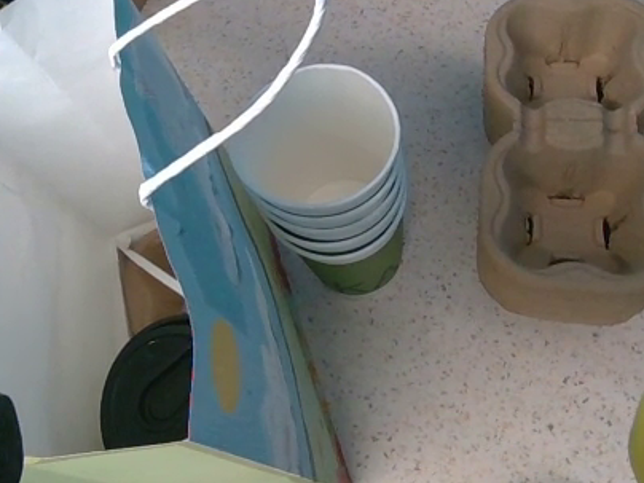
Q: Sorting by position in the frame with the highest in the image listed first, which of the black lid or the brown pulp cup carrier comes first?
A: the brown pulp cup carrier
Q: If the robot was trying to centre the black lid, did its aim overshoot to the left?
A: no
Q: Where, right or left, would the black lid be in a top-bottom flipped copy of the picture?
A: left
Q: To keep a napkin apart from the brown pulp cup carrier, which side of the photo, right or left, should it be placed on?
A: left
